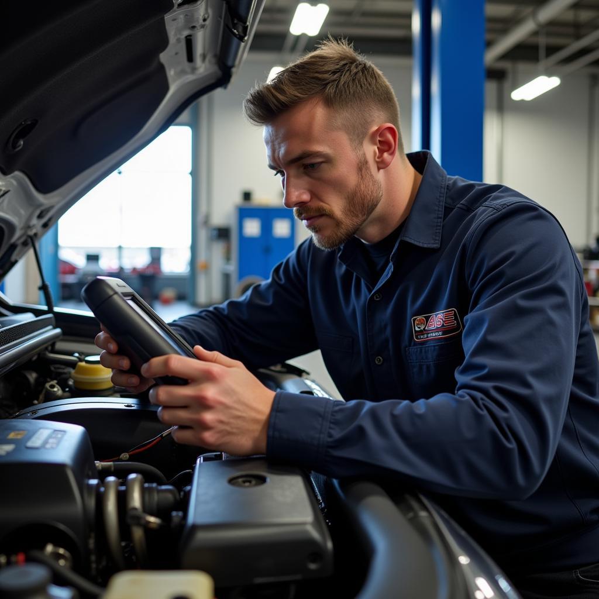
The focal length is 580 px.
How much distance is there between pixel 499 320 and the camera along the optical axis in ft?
2.68

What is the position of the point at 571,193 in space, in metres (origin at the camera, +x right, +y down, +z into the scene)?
(4.46, -1.73, 9.53)

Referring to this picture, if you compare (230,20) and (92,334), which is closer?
(230,20)

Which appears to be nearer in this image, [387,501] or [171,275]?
[387,501]

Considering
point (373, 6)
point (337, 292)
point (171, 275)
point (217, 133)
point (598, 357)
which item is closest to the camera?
point (598, 357)

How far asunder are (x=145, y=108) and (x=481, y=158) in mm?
2255

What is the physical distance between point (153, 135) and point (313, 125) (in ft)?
2.05

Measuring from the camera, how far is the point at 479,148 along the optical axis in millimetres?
3162

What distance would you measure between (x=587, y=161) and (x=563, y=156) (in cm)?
42

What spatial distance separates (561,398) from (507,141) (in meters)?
9.44

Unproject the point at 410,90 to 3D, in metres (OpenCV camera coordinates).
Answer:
(1.74, -3.27, 9.13)

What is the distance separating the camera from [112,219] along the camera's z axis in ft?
32.6

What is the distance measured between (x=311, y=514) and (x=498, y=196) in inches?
27.5

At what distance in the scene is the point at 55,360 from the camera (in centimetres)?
149

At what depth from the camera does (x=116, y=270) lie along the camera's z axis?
408 inches

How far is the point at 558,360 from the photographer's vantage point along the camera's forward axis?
79 centimetres

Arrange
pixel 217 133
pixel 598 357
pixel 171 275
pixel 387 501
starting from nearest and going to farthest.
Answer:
pixel 387 501 < pixel 598 357 < pixel 217 133 < pixel 171 275

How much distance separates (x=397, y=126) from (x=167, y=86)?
55 centimetres

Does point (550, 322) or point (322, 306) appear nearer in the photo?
point (550, 322)

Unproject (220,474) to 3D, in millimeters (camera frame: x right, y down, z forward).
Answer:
(-95, 210, 700)

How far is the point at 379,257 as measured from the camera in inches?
49.4

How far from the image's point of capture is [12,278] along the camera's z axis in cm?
606

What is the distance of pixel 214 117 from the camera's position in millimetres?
8891
